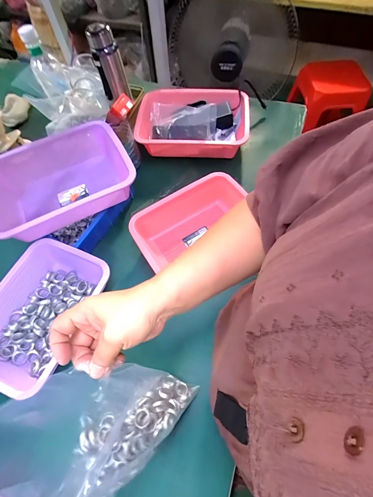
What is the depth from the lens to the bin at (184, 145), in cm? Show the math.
Opposite edges: (135, 122), (249, 125)
Physical size across the view: about 32.1 cm
Size in pixels = sqrt((249 - 135)^2 + (125 - 122)^2) = 114 px
Focal length: about 250 px
Distance from the camera = focal length * physical size / size in pixels = 250 * 32.1 / 114 = 70.4 cm
